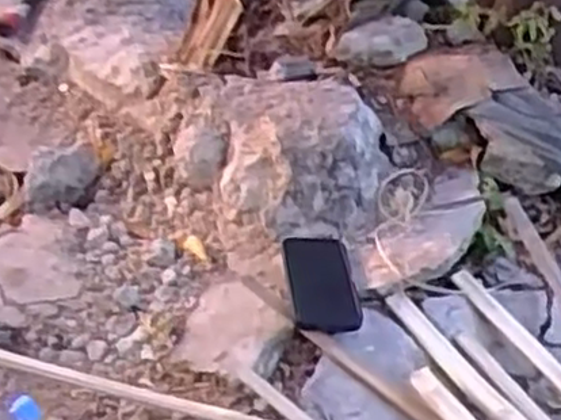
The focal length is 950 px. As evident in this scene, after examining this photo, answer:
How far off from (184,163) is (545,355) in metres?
0.592

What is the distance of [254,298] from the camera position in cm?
116.9

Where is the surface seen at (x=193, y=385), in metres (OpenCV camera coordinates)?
(-0.099, 0.200, 1.102)

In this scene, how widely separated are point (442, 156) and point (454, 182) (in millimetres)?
58

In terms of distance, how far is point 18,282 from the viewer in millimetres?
1333

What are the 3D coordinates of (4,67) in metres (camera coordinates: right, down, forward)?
(-0.547, -0.285, 1.918)

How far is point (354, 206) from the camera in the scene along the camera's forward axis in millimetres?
1246

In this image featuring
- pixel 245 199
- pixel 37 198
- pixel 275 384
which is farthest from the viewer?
pixel 37 198

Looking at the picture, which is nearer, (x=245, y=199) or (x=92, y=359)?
(x=92, y=359)

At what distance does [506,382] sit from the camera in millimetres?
1086

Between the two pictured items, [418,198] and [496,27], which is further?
[496,27]

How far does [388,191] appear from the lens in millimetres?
1245

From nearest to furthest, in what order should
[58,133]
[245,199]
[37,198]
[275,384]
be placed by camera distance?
[275,384], [245,199], [37,198], [58,133]

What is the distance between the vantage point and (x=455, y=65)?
55.30 inches

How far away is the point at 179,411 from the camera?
1.035 meters

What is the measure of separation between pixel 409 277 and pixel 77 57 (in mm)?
862

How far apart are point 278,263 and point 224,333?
0.444ft

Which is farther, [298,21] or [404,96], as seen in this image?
[298,21]

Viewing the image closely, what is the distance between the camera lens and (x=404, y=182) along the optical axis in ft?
4.144

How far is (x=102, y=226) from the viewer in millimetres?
1381

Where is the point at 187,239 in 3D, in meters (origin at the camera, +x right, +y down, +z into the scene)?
(-0.126, 0.040, 1.312)

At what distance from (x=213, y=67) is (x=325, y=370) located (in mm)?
651

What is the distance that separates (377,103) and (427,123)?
87mm
